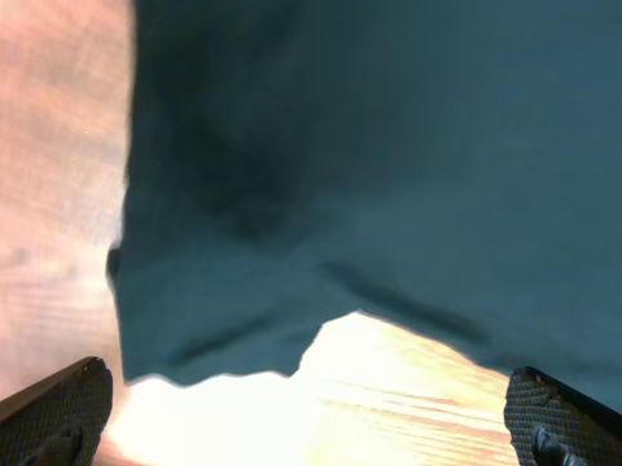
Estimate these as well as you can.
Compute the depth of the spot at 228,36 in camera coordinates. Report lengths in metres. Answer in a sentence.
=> The distance from the camera to the spot at 228,36 is 0.20 metres.
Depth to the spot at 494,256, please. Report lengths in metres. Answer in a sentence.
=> Along the camera's viewing axis, the spot at 494,256 is 0.26 metres out.
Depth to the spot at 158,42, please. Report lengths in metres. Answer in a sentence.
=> The spot at 158,42 appears at a camera distance of 0.20 metres.
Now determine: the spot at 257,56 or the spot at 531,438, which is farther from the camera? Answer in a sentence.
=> Between the spot at 257,56 and the spot at 531,438, the one lying at greater depth is the spot at 257,56.
